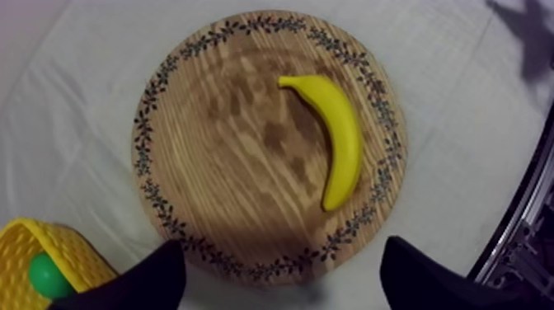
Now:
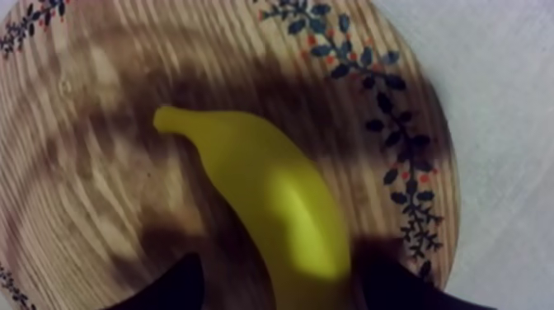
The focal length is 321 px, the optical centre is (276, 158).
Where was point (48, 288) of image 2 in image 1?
[189, 189]
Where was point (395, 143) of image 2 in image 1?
[369, 84]
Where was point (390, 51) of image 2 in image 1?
[362, 53]
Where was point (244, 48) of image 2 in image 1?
[310, 56]
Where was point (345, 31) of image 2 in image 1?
[345, 48]
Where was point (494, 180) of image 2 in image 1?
[420, 100]
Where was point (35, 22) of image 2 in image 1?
[207, 44]
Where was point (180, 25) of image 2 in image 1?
[284, 48]
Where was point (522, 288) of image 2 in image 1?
[462, 161]
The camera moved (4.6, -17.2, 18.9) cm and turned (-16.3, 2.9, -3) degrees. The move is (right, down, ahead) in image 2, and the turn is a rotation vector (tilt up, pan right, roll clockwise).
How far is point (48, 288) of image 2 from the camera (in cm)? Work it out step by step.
Match in image 1: (189, 189)
Lens distortion: too large to triangulate
Depth ≈ 17.7 cm
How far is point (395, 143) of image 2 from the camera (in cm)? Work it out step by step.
Match in image 1: (369, 84)
Lens distortion: too large to triangulate
Depth ≈ 13.5 cm
